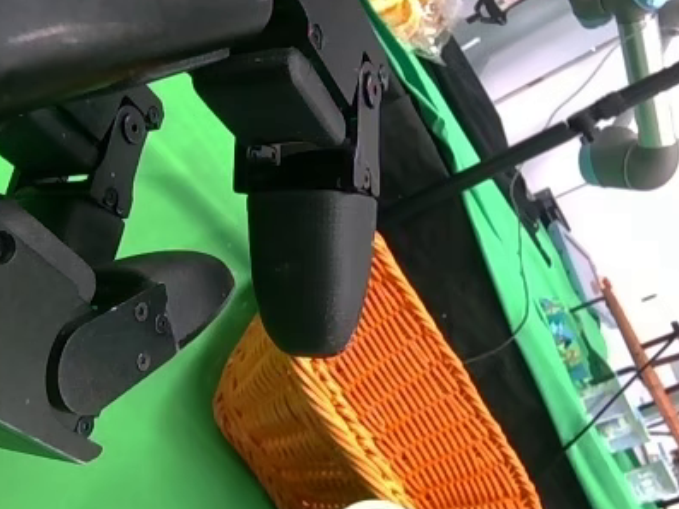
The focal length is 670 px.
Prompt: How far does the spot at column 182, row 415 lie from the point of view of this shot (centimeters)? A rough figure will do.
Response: Around 35 cm.

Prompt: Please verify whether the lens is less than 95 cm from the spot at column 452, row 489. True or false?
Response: True.

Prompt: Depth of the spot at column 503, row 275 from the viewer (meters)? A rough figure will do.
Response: Around 0.97 m.

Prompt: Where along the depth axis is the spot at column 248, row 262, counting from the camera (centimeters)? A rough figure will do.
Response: Around 47 cm.

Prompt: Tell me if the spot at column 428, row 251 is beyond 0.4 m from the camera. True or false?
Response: True.

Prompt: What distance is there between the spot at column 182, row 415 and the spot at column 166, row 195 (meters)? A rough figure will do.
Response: Around 0.14 m.

